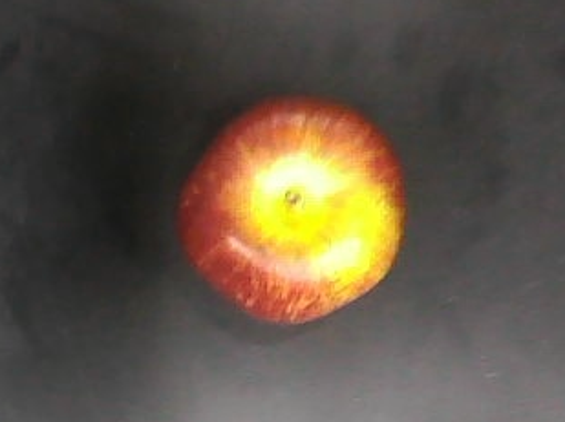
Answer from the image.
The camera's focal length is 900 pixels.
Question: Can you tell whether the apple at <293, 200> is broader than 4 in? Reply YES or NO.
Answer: NO

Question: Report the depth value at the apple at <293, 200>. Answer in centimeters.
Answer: 29.2 cm

